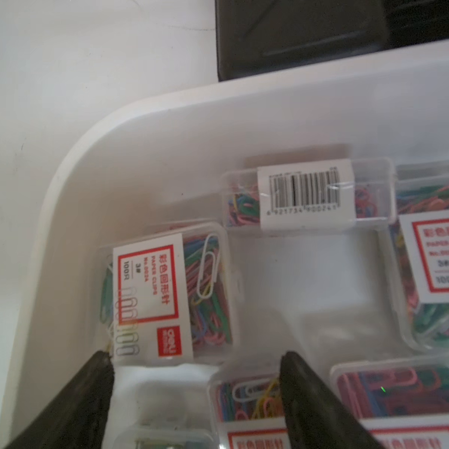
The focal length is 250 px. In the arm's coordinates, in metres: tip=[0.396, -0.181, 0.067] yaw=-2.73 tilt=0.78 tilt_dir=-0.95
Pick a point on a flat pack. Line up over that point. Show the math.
Flat pack: at (168, 296)
Where the gripper would land: (197, 365)
Gap right in the image ≈ -0.012 m
Gap up in the image ≈ 0.024 m
Image right, in the arm's axes = (cos(yaw), sin(yaw)) = (cos(-2.73), sin(-2.73)) = (-0.916, -0.400)
Image up, in the arm's axes = (-sin(yaw), cos(yaw)) = (0.400, -0.916)
Move = gap right × image right + gap up × image up = -0.012 × (-0.916, -0.400) + 0.024 × (0.400, -0.916) = (0.021, -0.017) m
Target = tip + move = (0.396, -0.181) + (0.021, -0.017) = (0.417, -0.198) m
Length of the move = √(0.021² + (-0.017)²) = 0.027 m
Lined up already (within 0.02 m)? 0.027 ≥ 0.02, so no
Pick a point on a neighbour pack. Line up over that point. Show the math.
Neighbour pack: at (247, 397)
Where the gripper would land: (197, 365)
Gap right in the image ≈ 0.017 m
Gap up in the image ≈ -0.017 m
Image right, in the arm's axes = (cos(yaw), sin(yaw)) = (cos(-2.73), sin(-2.73)) = (-0.916, -0.400)
Image up, in the arm's axes = (-sin(yaw), cos(yaw)) = (0.400, -0.916)
Move = gap right × image right + gap up × image up = 0.017 × (-0.916, -0.400) + (-0.017) × (0.400, -0.916) = (-0.022, 0.009) m
Target = tip + move = (0.396, -0.181) + (-0.022, 0.009) = (0.374, -0.172) m
Length of the move = √((-0.022)² + 0.009²) = 0.024 m
Lined up already (within 0.02 m)? 0.024 ≥ 0.02, so no
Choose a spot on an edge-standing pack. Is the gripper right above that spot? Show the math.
Edge-standing pack: at (305, 195)
Where the gripper would land: (197, 365)
Gap right in the image ≈ 0.045 m
Gap up in the image ≈ 0.059 m
Image right, in the arm's axes = (cos(yaw), sin(yaw)) = (cos(-2.73), sin(-2.73)) = (-0.916, -0.400)
Image up, in the arm's axes = (-sin(yaw), cos(yaw)) = (0.400, -0.916)
Move = gap right × image right + gap up × image up = 0.045 × (-0.916, -0.400) + 0.059 × (0.400, -0.916) = (-0.018, -0.072) m
Target = tip + move = (0.396, -0.181) + (-0.018, -0.072) = (0.378, -0.253) m
Length of the move = √((-0.018)² + (-0.072)²) = 0.074 m
Lined up (within 0.02 m)? 0.074 ≥ 0.02, so no
